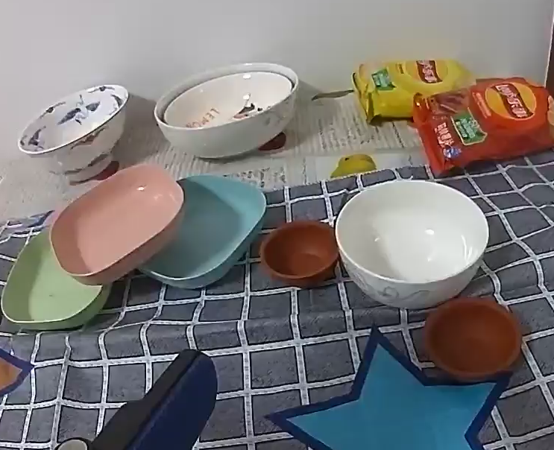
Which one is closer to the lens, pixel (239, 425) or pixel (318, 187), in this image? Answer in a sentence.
Of pixel (239, 425) and pixel (318, 187), the shallower in depth is pixel (239, 425).

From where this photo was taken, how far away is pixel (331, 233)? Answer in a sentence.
In camera coordinates, pixel (331, 233) has a depth of 40.1 cm.

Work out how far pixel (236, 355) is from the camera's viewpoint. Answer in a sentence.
The range from the camera to pixel (236, 355) is 35.8 cm.

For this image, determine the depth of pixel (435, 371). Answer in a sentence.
The camera sees pixel (435, 371) at a depth of 30.9 cm.

